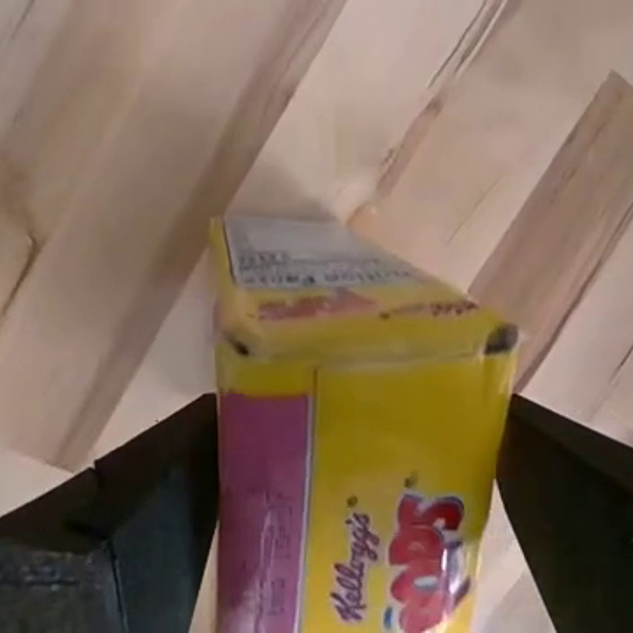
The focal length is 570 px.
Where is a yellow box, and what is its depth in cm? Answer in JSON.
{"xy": [366, 359], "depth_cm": 7.8}
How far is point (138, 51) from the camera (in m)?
0.17
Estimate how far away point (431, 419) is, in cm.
8.2
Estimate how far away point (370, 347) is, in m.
0.08
